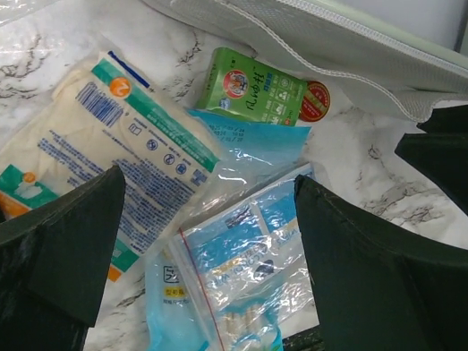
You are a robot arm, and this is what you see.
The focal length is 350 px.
Query: please estimate depth for the green packet
Result: 190 mm
Query: Test item: indicate whether the green packet is located left or right of the gripper.
Result: right
